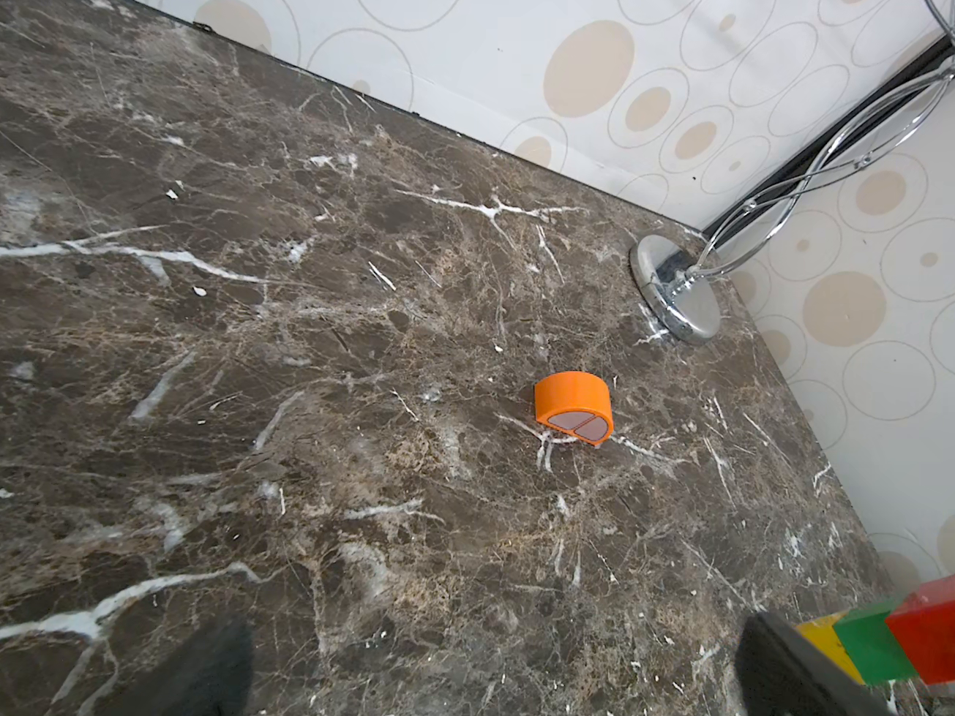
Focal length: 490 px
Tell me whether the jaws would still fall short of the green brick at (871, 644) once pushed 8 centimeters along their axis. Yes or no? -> Yes.
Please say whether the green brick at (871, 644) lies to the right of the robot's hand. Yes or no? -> Yes.
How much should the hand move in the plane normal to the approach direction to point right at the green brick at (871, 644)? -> Right 21.8 centimeters, then down 17.3 centimeters.
